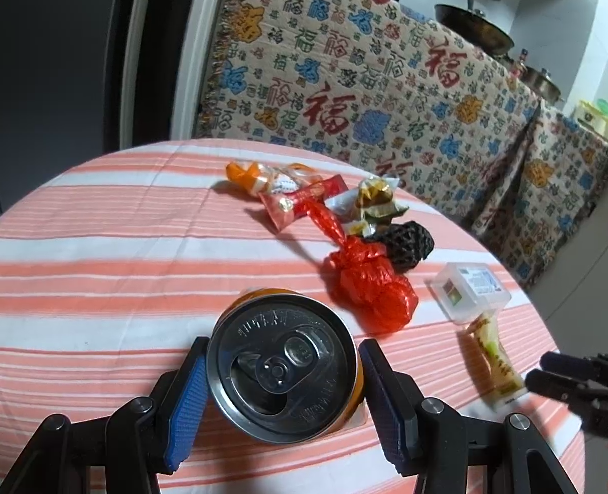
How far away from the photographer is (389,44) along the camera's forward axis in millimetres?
606

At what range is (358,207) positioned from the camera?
1.021 feet

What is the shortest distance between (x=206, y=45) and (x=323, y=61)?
0.261m

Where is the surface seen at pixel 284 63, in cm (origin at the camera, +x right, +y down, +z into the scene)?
(-3.6, -41.3, 62.3)

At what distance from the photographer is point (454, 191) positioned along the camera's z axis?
0.937 m

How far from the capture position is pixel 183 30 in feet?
1.602

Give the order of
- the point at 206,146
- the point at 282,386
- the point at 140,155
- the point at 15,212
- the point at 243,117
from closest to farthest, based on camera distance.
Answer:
1. the point at 282,386
2. the point at 15,212
3. the point at 140,155
4. the point at 206,146
5. the point at 243,117

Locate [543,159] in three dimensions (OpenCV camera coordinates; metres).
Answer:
(0.752, -0.289, 0.750)

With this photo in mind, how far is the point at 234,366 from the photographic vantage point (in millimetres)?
100

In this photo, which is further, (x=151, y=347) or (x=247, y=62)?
(x=247, y=62)

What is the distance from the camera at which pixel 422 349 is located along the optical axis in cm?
24.2

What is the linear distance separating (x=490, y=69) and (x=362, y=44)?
382mm

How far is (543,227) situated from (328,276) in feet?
2.844

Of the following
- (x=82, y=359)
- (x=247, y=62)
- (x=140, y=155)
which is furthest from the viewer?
(x=247, y=62)

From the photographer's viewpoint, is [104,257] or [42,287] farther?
[104,257]

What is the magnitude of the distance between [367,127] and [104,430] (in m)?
0.807

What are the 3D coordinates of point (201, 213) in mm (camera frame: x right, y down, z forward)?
(-97, -33, 289)

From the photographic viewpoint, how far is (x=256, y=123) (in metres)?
0.710

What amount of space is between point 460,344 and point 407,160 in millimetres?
682

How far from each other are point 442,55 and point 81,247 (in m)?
0.826

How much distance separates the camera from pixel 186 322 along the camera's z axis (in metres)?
0.194

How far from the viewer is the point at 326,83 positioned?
2.183 ft
